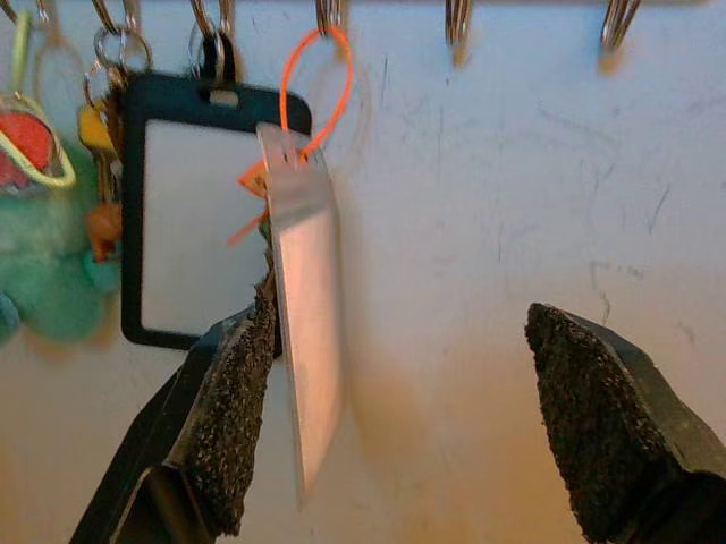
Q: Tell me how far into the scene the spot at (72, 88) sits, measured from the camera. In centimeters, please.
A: 17.9 centimeters.
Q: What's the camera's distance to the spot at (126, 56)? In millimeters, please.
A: 165 millimeters.
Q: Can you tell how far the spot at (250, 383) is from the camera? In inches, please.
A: 3.5 inches.
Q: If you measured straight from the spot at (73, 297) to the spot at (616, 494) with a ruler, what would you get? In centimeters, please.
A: 18.9 centimeters.
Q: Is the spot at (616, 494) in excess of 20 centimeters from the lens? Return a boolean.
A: False
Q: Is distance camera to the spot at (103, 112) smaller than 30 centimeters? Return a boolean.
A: True
